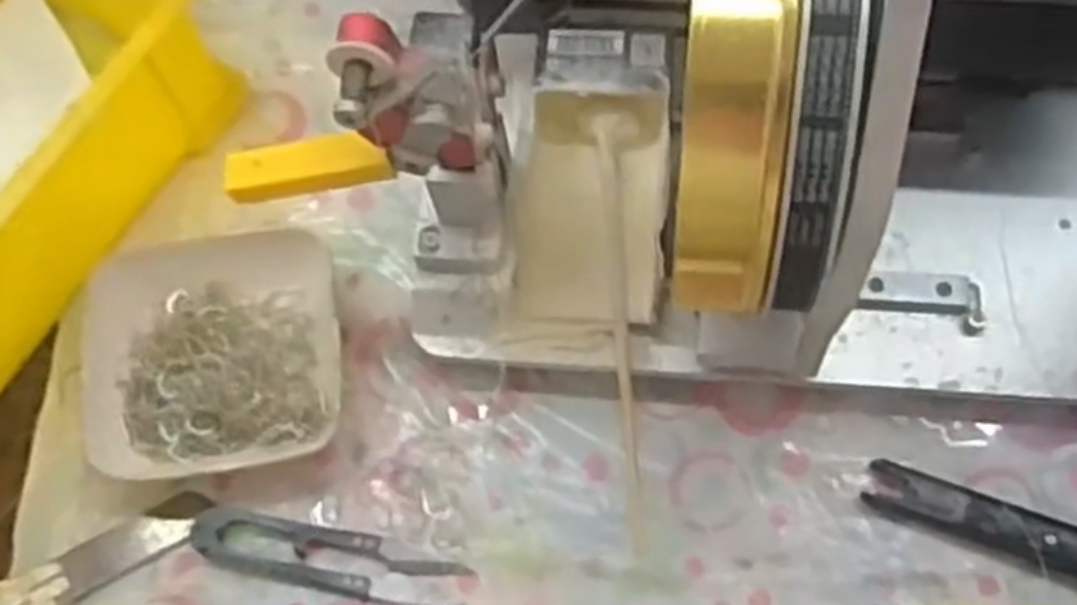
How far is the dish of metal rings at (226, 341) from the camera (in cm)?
43.5
